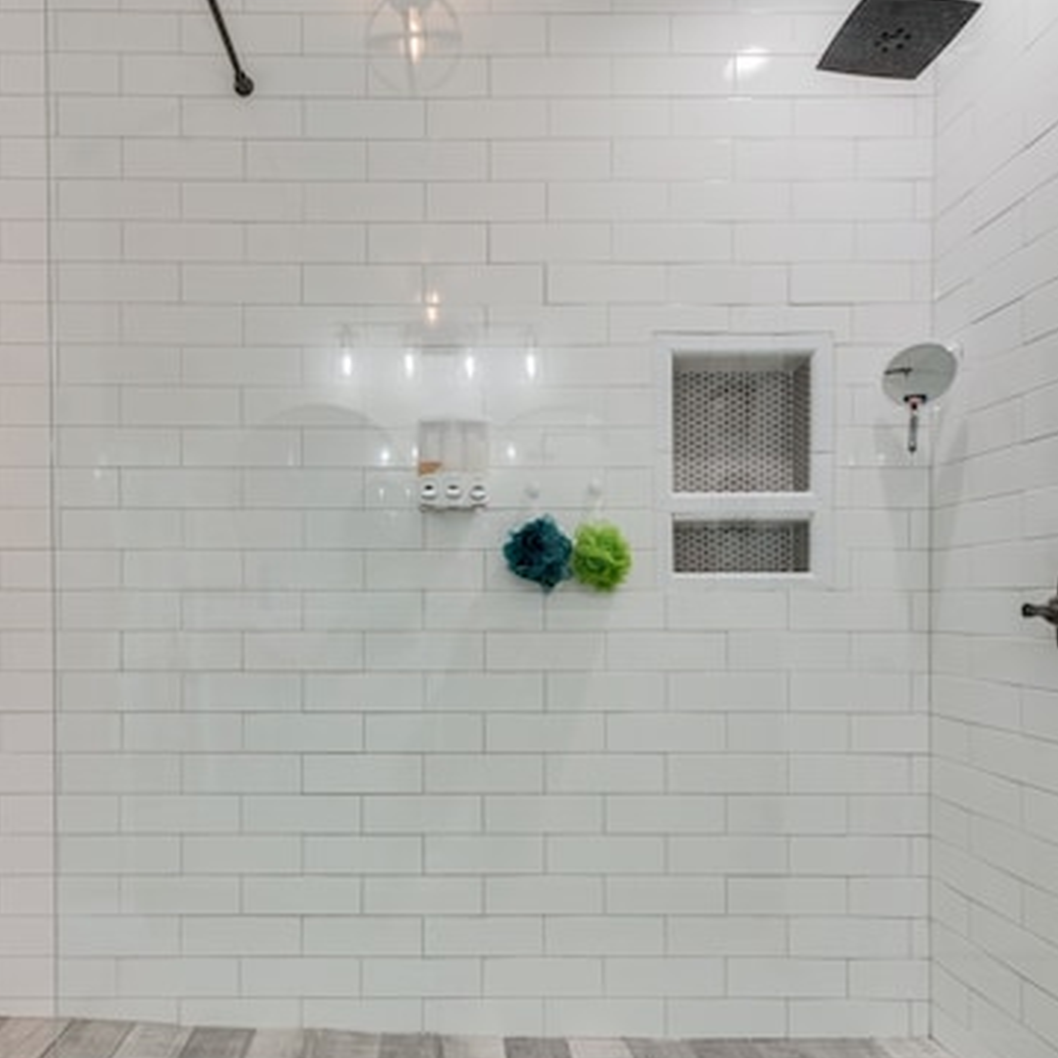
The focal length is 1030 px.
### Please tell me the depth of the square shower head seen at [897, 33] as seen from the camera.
around 5.6 ft

